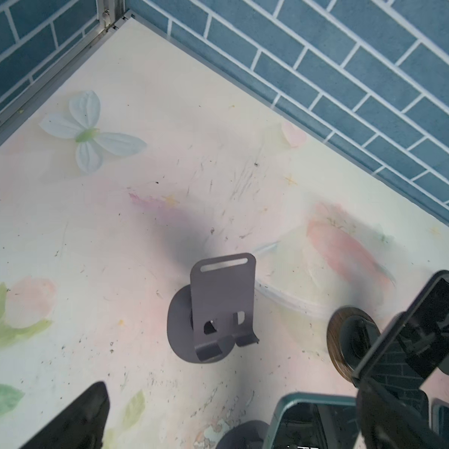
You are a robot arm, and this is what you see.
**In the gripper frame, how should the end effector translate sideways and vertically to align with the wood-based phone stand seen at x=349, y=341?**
Move 164 mm right and 173 mm down.

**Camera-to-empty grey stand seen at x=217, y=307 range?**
223 mm.

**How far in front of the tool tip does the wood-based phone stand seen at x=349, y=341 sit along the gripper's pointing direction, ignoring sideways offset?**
The wood-based phone stand seen at x=349, y=341: 187 mm.

